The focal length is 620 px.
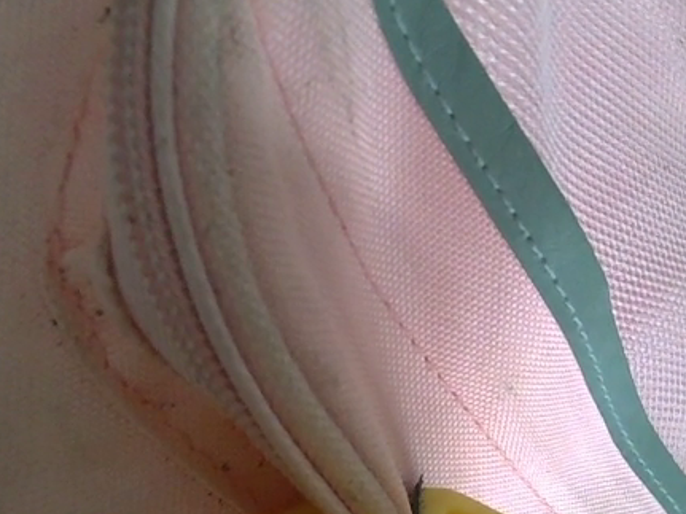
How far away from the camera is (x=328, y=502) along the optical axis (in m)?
0.076

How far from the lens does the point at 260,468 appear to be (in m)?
0.083

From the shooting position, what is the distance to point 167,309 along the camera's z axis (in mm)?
73

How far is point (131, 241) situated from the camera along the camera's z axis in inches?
2.82

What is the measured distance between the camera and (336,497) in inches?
3.01

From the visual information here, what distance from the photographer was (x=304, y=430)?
0.245ft
